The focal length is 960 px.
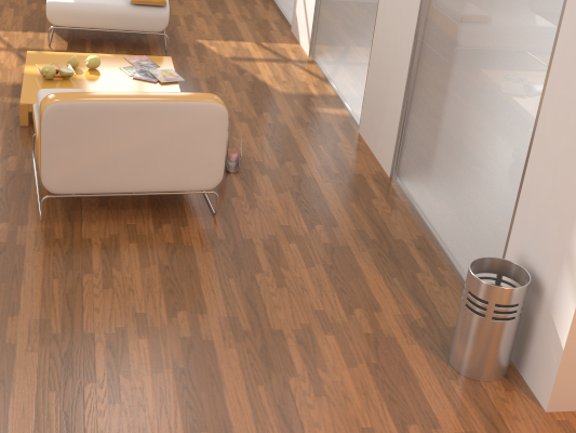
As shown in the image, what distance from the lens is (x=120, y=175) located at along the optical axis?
4709mm

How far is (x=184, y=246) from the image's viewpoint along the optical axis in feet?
15.4

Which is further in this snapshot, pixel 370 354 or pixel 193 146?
pixel 193 146

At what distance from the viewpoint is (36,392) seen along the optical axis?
3.59 meters

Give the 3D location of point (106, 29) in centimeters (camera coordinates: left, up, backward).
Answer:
(137, 141, -716)

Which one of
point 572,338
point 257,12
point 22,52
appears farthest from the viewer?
point 257,12

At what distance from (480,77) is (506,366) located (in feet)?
4.48

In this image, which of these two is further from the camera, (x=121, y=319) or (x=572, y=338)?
(x=121, y=319)

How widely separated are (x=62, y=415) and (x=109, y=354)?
410mm

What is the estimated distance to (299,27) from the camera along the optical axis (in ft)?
26.0

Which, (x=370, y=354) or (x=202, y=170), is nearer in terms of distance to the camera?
(x=370, y=354)

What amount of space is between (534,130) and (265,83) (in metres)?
3.27

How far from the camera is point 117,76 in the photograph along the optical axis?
631 centimetres

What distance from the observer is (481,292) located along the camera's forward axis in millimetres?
3827

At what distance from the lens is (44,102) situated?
177 inches

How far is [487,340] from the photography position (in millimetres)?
3895

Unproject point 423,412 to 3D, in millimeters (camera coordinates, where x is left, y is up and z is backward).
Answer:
(-523, -760, -3755)

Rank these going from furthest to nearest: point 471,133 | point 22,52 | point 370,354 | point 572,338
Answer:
point 22,52
point 471,133
point 370,354
point 572,338

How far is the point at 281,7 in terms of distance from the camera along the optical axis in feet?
28.6

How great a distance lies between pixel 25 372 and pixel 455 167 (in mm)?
2311

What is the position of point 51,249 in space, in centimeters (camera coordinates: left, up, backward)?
(112, -16, -453)

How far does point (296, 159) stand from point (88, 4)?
92.6 inches

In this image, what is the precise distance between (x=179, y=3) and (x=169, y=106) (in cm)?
427
